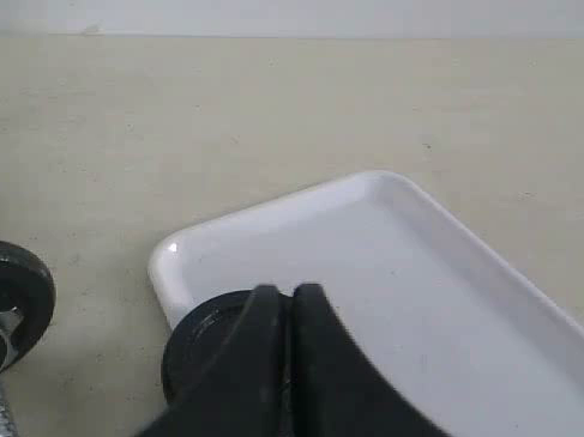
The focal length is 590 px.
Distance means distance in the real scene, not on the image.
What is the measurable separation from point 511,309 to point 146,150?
0.978 ft

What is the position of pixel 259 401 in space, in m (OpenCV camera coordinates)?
(-0.004, 0.023, 0.078)

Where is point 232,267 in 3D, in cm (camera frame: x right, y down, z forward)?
(-3.8, 3.1, 37.9)

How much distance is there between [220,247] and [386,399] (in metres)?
0.320

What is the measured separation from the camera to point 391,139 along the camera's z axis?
0.501 meters

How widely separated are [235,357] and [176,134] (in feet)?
1.414

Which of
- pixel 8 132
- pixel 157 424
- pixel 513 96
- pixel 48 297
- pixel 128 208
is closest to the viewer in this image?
pixel 157 424

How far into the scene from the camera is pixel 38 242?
1.298 feet

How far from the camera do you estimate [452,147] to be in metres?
0.493

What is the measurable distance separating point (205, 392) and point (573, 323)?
1.009 feet

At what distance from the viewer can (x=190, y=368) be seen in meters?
0.295

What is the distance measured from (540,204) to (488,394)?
0.585 feet

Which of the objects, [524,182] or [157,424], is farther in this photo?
[524,182]

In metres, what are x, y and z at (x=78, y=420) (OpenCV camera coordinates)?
(-0.104, 0.098, 0.300)

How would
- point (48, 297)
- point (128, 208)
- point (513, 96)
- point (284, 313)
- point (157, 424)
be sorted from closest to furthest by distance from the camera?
point (157, 424), point (284, 313), point (48, 297), point (128, 208), point (513, 96)

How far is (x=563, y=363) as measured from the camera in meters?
0.328

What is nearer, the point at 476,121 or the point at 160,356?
the point at 160,356

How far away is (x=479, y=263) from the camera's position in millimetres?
377

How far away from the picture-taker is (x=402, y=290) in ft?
1.210

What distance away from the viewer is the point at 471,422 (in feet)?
0.995

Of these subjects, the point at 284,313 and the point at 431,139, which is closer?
the point at 284,313

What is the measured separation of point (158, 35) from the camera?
0.668 m

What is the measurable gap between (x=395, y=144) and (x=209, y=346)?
0.864ft
